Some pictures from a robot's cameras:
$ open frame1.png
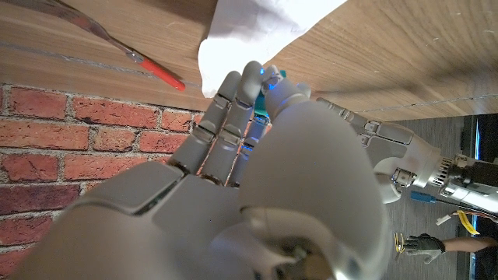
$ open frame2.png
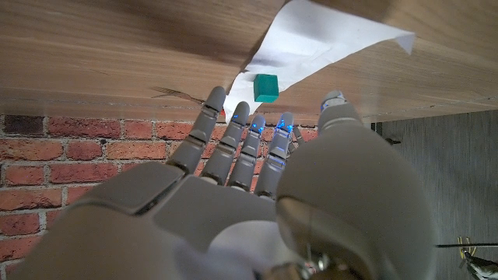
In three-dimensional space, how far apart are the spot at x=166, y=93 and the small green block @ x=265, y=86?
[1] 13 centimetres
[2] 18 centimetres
[2]

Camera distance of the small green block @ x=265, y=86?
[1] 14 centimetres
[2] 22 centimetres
[2]

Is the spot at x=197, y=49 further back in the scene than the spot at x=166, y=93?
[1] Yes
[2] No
[2]

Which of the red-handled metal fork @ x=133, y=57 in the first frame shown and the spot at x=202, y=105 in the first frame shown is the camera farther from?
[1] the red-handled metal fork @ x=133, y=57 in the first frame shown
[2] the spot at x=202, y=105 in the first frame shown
[2]

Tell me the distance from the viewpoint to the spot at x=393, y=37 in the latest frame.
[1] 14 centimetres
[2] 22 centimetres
[1]

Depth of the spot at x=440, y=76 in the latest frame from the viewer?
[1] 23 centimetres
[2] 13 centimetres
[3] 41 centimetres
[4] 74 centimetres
[1]

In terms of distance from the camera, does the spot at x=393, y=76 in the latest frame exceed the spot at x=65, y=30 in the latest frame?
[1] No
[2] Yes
[2]

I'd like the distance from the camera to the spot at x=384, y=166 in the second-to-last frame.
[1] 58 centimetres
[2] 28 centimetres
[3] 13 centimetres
[2]

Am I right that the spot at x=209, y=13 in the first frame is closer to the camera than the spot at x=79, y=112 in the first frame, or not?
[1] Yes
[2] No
[1]

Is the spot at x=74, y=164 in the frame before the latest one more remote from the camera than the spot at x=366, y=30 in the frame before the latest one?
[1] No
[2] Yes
[2]

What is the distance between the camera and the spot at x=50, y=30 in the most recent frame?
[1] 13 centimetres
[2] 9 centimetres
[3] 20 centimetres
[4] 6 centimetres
[1]

